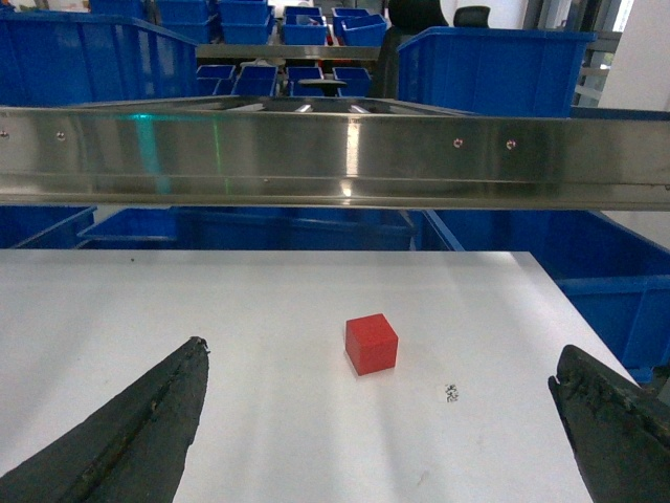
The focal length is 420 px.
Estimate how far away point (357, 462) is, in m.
0.295
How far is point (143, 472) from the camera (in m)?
0.076
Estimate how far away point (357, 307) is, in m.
0.444
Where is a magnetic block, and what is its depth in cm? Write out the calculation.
Pixel: (372, 344)
Endpoints: (365, 316), (378, 371)
Size in pixels = √((378 - 365)² + (371 - 316)²) = 57 px
Actual size ≈ 4.9 cm
Depth = focal length × actual size / size in pixels = 420 × 4.9 / 57 = 36.1 cm
